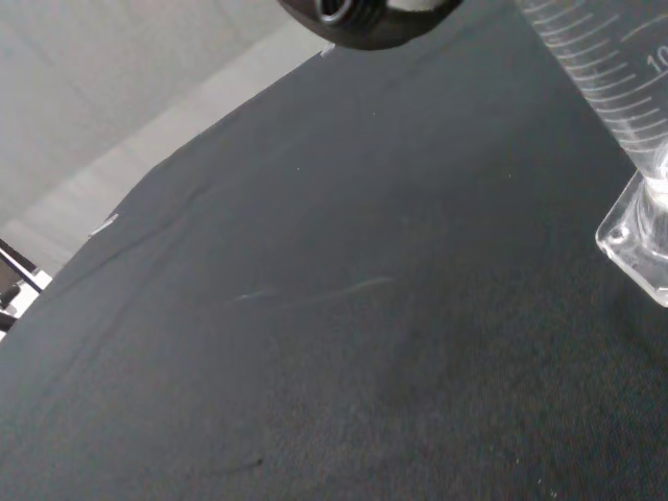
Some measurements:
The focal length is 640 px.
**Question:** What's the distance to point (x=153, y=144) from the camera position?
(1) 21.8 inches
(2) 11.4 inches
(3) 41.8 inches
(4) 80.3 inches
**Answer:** 4

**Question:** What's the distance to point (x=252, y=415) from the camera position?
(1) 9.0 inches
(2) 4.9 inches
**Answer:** 1

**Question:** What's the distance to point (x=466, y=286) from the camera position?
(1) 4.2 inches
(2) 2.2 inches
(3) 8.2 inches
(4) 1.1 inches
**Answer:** 3

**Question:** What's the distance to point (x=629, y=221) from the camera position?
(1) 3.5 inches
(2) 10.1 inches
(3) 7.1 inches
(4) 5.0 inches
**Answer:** 3

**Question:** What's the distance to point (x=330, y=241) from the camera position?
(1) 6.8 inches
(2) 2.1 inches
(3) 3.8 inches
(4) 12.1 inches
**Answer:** 4

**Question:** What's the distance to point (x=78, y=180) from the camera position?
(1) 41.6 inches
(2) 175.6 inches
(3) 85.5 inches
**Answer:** 3

